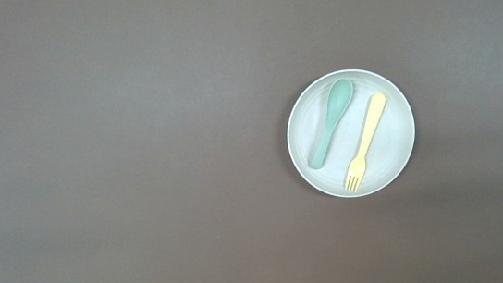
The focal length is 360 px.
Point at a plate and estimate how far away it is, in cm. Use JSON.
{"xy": [391, 148], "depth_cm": 58.3}
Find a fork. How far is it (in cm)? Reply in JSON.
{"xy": [356, 171], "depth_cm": 58.8}
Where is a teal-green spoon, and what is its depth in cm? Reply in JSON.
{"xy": [341, 90], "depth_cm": 55.3}
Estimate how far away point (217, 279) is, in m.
0.64
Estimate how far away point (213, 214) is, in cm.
61.7
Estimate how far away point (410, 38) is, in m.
0.55
